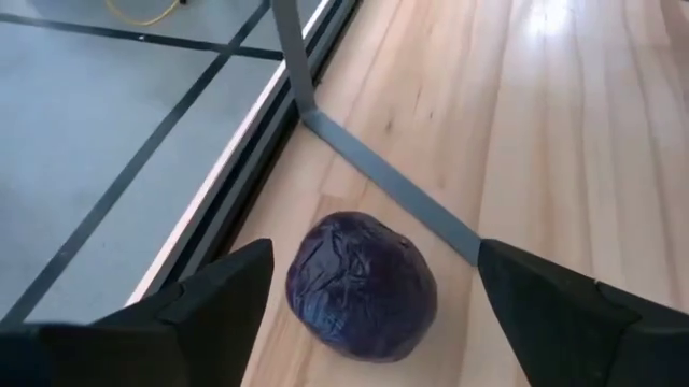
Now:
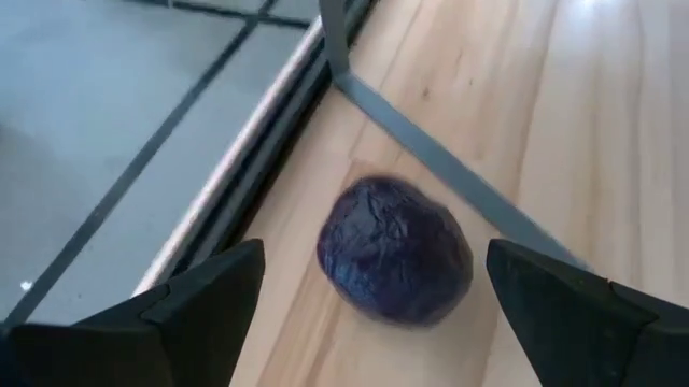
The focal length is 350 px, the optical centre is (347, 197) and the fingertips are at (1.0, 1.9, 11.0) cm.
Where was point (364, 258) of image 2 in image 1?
[330, 296]
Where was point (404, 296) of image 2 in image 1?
[370, 331]
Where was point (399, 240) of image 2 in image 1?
[363, 276]
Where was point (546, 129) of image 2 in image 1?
[501, 157]
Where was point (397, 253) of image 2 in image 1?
[361, 289]
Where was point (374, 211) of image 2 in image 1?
[337, 249]
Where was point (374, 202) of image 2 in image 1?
[337, 240]
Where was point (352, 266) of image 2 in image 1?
[319, 304]
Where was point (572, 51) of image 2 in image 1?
[521, 84]
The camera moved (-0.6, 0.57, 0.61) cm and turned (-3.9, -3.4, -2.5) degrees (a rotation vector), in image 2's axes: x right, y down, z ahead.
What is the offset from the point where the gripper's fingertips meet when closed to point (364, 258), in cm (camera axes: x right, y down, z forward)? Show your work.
Same point in image 1: (330, 296)
Lens distortion: small
With the camera's turn undone = (330, 296) rotated by (3.9, 3.4, 2.5) degrees = (347, 270)
Disparity in x = 347 − 364 = -17 px
Pixels from centre = 347 − 347 = 0 px
Depth = (focal length × move right − pixels from centre × move ahead) / disparity = (350 × (-0.6) − 0 × 0.61) / (-17) = (-210 − 0) / (-17) = -210 / (-17) = 12.4 cm
Right of the camera = (x − centre x) × depth / focal length = (364 − 347) × 12.4 / 350 = 0.6 cm
Down from the camera = (y − centre y) × depth / focal length = (258 − 197) × 12.4 / 350 = 2.2 cm
From the fingertips = (right, down, depth) − fingertips = (0.6, 2.2, 12.4) − (1.0, 1.9, 11.0) = (-0.4, 0.3, 1.4) cm
If I closed now, would that point be between the fingertips? maybe
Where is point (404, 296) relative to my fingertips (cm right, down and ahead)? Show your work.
Same point in image 1: (370, 331)
Lens distortion: small
With the camera's turn undone = (370, 331) rotated by (3.9, 3.4, 2.5) degrees = (385, 306)
Disparity in x = 385 − 404 = -19 px
Pixels from centre = 385 − 347 = 38 px
Depth = (focal length × move right − pixels from centre × move ahead) / disparity = (350 × (-0.6) − 38 × 0.61) / (-19) = (-210 − 23.18) / (-19) = -233.18 / (-19) = 12.3 cm
Right of the camera = (x − centre x) × depth / focal length = (404 − 347) × 12.3 / 350 = 2.0 cm
Down from the camera = (y − centre y) × depth / focal length = (296 − 197) × 12.3 / 350 = 3.5 cm
From the fingertips = (right, down, depth) − fingertips = (2.0, 3.5, 12.3) − (1.0, 1.9, 11.0) = (1.0, 1.6, 1.3) cm
If I closed now, would that point be between the fingertips? no
